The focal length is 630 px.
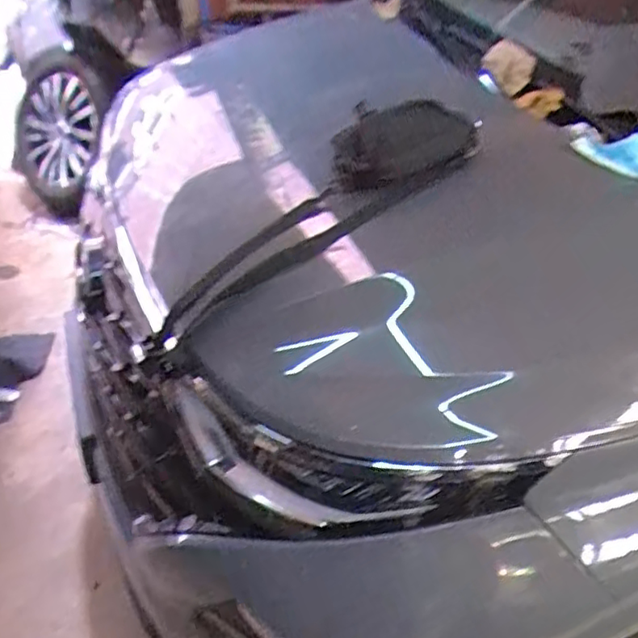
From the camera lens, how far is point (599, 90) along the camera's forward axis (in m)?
1.159

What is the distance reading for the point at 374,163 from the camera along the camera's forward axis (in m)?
0.998

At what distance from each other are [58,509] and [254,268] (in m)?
1.117

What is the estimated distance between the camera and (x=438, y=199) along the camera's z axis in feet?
3.390

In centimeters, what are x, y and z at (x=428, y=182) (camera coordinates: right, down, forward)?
(17.6, -22.0, 100.9)

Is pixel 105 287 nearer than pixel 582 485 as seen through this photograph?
No

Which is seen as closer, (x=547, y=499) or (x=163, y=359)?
(x=547, y=499)

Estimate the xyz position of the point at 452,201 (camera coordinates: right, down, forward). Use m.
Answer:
(0.222, -0.195, 1.040)

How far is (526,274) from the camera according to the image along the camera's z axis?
3.627 ft

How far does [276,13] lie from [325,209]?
5.830ft

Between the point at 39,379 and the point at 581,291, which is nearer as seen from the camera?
the point at 581,291

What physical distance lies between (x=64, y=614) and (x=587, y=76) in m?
1.671

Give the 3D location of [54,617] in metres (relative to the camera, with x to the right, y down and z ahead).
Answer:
(-0.641, 0.723, 1.520)

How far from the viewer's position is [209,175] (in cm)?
226.4

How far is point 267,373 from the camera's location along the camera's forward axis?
3.138 feet

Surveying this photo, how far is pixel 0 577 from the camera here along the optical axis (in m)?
1.598

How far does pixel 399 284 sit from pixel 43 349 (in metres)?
1.910

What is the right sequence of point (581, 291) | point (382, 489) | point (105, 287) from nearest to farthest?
point (382, 489) < point (581, 291) < point (105, 287)

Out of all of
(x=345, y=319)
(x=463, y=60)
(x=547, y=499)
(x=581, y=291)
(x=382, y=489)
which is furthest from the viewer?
(x=463, y=60)

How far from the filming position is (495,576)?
94.1 cm

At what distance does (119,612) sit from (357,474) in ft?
3.238

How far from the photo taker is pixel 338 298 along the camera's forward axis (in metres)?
0.893

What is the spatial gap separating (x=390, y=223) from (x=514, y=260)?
0.808 ft
